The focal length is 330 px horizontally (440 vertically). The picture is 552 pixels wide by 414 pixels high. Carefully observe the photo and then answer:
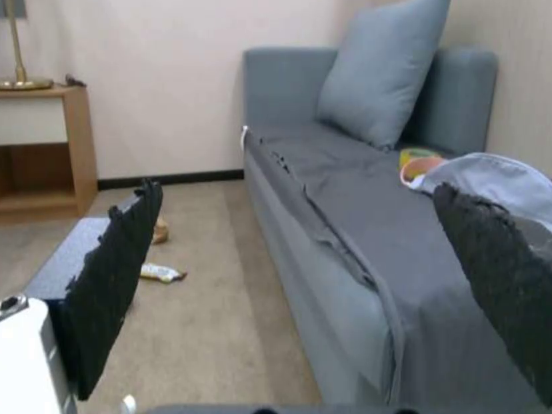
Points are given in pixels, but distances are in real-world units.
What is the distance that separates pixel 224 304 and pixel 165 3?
1.273 meters

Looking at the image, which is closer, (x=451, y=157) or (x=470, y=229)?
(x=470, y=229)

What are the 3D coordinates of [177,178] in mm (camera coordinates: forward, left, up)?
(1891, 580, 127)

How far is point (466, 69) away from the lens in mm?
1151

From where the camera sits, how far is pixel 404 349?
0.487 m

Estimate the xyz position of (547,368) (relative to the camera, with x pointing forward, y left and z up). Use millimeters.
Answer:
(79, -65, -29)

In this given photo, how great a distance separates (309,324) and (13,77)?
1.724 metres

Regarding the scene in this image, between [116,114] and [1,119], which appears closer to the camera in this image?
[1,119]

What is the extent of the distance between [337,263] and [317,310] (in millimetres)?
175

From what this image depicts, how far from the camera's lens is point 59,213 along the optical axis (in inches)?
58.07

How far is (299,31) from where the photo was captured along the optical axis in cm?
185.3

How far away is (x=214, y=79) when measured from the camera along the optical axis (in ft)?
5.938

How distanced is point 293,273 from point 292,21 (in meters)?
1.309

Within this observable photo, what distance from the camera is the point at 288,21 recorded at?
1825 millimetres

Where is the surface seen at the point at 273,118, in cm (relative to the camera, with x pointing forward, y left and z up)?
(176.1, 1.2, 36.3)

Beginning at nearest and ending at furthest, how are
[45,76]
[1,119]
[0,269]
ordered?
[0,269] < [1,119] < [45,76]

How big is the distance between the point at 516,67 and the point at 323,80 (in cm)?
88.4

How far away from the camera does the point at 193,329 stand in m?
0.945

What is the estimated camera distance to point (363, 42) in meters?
1.442

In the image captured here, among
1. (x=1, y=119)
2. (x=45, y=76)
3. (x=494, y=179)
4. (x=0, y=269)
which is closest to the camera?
(x=494, y=179)

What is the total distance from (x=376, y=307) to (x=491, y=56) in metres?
1.020

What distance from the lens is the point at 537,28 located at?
1.026m

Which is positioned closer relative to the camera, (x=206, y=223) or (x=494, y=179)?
(x=494, y=179)
